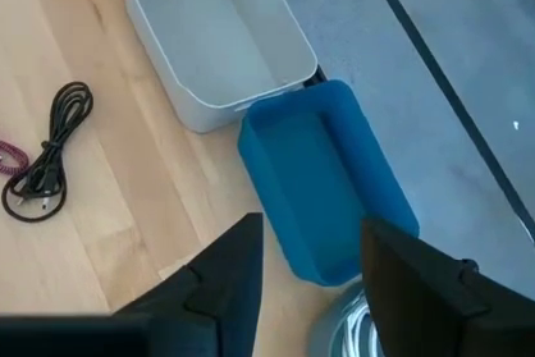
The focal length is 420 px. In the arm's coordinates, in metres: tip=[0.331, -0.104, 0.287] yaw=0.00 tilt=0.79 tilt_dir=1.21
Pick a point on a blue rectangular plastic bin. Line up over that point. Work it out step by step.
Blue rectangular plastic bin: at (324, 182)
Spot straight below the gripper: (174, 295)
Error right in the picture ~ 0.155 m
Error up in the picture ~ 0.124 m
Picture right, in the arm's axes = (cos(yaw), sin(yaw)) = (cos(0.00), sin(0.00)) = (1.000, 0.000)
Picture up, in the arm's axes = (-sin(yaw), cos(yaw)) = (0.000, 1.000)
Move = error right * picture right + error up * picture up = 0.155 * (1.000, 0.000) + 0.124 * (0.000, 1.000) = (0.155, 0.124) m
New position = tip + move = (0.331, -0.104) + (0.155, 0.124) = (0.486, 0.020) m
Length of the move = sqrt(0.155**2 + 0.124**2) = 0.198 m
Already lined up (within 0.02 m)? 0.198 >= 0.02, so no
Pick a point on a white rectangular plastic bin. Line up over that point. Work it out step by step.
White rectangular plastic bin: at (210, 27)
Spot straight below the gripper: (174, 295)
Error right in the picture ~ 0.014 m
Error up in the picture ~ 0.294 m
Picture right, in the arm's axes = (cos(yaw), sin(yaw)) = (cos(0.00), sin(0.00)) = (1.000, 0.000)
Picture up, in the arm's axes = (-sin(yaw), cos(yaw)) = (0.000, 1.000)
Move = error right * picture right + error up * picture up = 0.014 * (1.000, 0.000) + 0.294 * (0.000, 1.000) = (0.014, 0.294) m
New position = tip + move = (0.331, -0.104) + (0.014, 0.294) = (0.345, 0.190) m
Length of the move = sqrt(0.014**2 + 0.294**2) = 0.294 m
Already lined up (within 0.02 m)? 0.294 >= 0.02, so no
